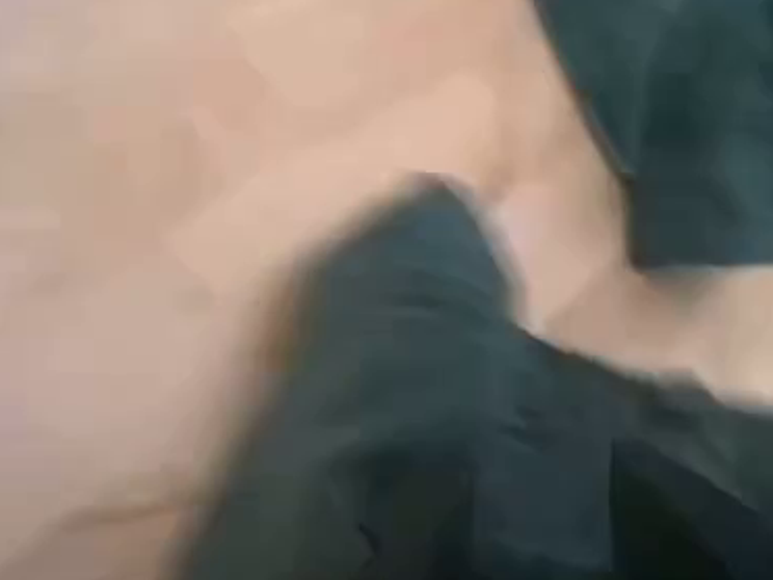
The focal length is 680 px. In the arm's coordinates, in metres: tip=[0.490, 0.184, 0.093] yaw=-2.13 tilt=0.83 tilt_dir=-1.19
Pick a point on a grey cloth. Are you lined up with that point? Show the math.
Grey cloth: at (744, 69)
Where the gripper would land if lowered straight down: (331, 497)
Offset right in the picture ≈ 0.121 m
Offset up in the picture ≈ 0.154 m
Picture right, in the arm's axes = (cos(yaw), sin(yaw)) = (cos(-2.13), sin(-2.13)) = (-0.531, -0.848)
Picture up, in the arm's axes = (-sin(yaw), cos(yaw)) = (0.848, -0.531)
Move = offset right · picture right + offset up · picture up = 0.121 · (-0.531, -0.848) + 0.154 · (0.848, -0.531) = (0.066, -0.184) m
New position = tip + move = (0.490, 0.184) + (0.066, -0.184) = (0.556, 0.000) m
Length of the move = √(0.066² + (-0.184)²) = 0.195 m
Lined up (within 0.02 m)? 0.195 ≥ 0.02, so no
